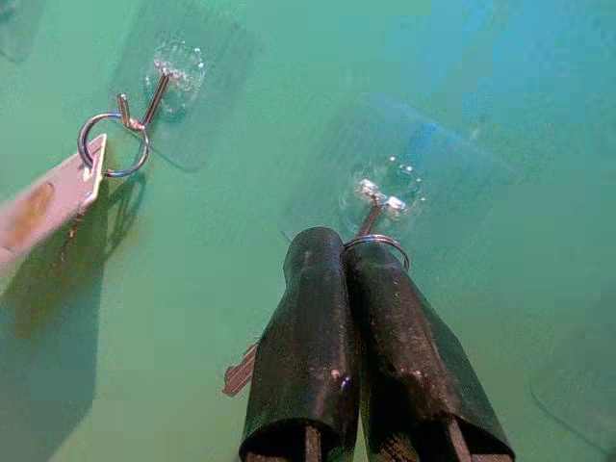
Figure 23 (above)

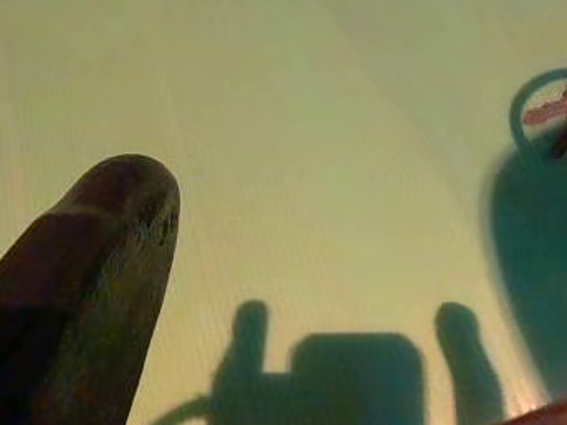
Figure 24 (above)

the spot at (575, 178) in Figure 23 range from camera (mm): 109
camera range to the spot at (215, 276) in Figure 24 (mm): 281
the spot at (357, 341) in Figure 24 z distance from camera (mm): 264
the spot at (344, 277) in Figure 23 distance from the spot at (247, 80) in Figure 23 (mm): 96
